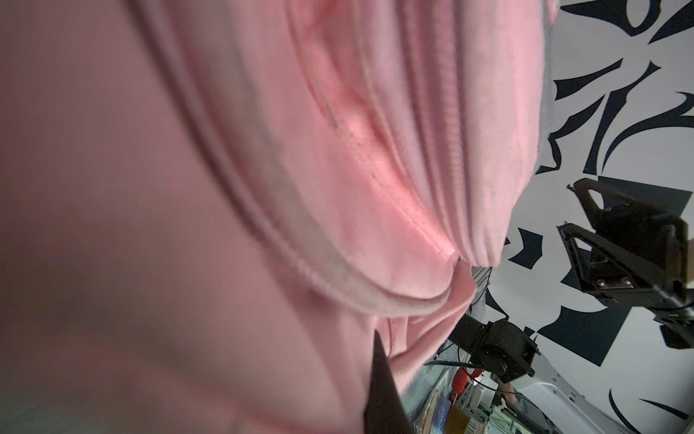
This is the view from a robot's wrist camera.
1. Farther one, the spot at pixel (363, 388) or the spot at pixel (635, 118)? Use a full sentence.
Comparing how far the spot at pixel (363, 388) and the spot at pixel (635, 118) are from the camera, the farther is the spot at pixel (635, 118).
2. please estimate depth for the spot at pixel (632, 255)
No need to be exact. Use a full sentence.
The estimated depth of the spot at pixel (632, 255) from the camera is 0.23 m.
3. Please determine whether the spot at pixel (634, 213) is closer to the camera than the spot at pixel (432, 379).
yes
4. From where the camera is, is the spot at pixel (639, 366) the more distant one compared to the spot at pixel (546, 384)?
yes
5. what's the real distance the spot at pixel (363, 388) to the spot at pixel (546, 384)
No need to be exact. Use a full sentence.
Taking depth into account, the spot at pixel (363, 388) and the spot at pixel (546, 384) are 0.50 m apart.
